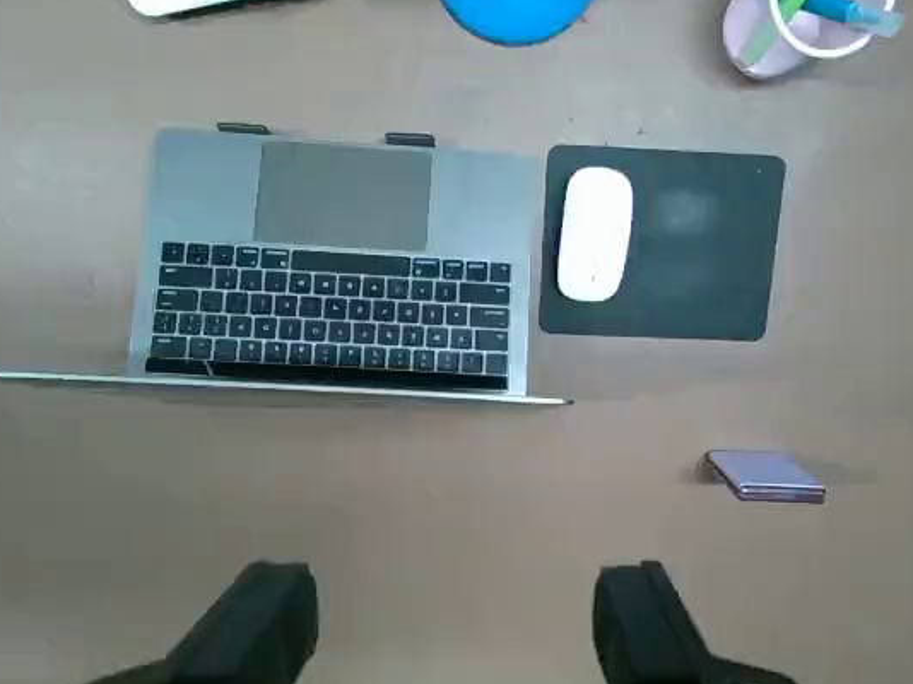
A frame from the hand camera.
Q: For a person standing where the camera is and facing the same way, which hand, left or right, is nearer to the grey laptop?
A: left
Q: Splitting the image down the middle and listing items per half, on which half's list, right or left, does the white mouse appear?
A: right
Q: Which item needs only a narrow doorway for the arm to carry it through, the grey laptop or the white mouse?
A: the white mouse
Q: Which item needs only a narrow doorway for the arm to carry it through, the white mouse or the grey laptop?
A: the white mouse
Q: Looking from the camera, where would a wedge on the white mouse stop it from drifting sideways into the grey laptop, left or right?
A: left
